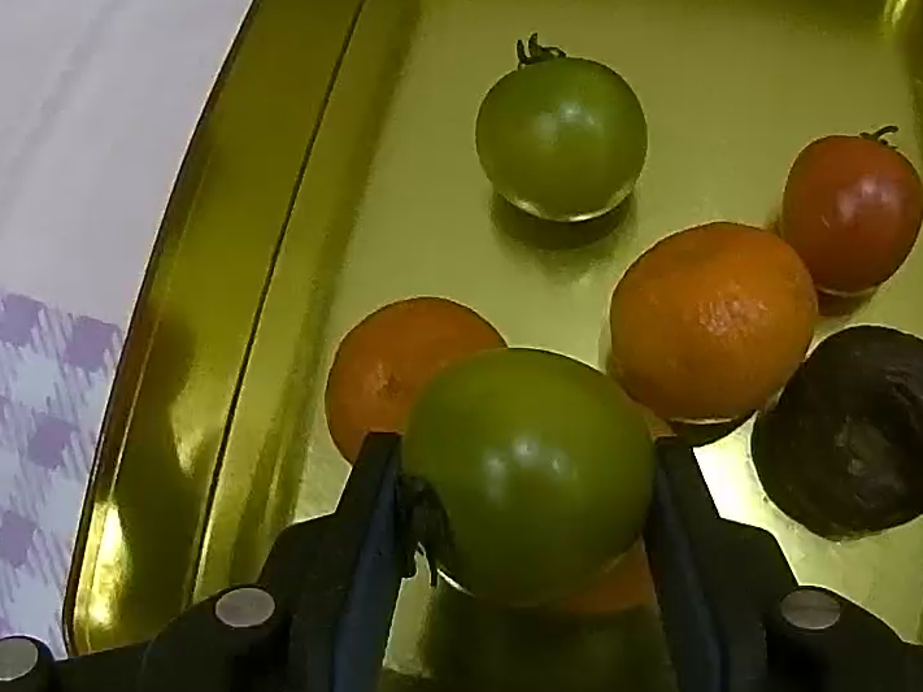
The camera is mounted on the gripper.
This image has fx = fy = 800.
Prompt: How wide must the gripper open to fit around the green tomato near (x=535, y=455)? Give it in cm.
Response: 2.9 cm.

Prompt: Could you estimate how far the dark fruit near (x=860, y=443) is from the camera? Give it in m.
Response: 0.134 m.

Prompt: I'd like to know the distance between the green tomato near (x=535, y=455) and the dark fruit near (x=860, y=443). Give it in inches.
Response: 2.8 in.

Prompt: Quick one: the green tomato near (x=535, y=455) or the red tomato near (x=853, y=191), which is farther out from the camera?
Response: The red tomato.

